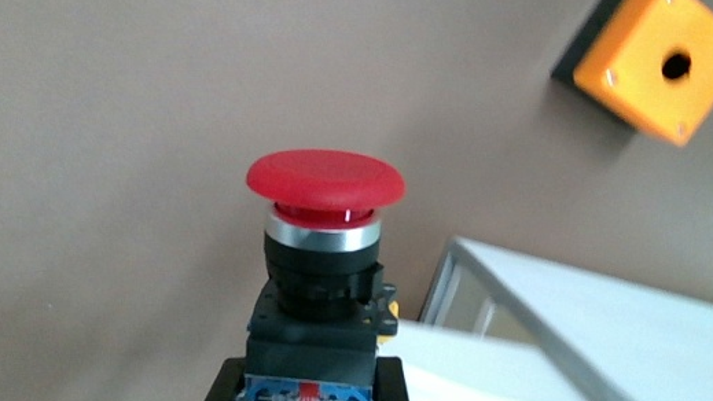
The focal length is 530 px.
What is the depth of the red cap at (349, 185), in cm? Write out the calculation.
Real size ≈ 4.0 cm
Edge pixels: (251, 167), (403, 196)
Size in pixels = √((403 − 251)² + (196 − 167)²) = 155 px
Depth = focal length × real size ÷ size in pixels = 530 × 4.0 ÷ 155 = 13.7 cm
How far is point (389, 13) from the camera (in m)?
0.356
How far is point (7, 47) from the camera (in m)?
0.330
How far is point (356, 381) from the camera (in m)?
0.133
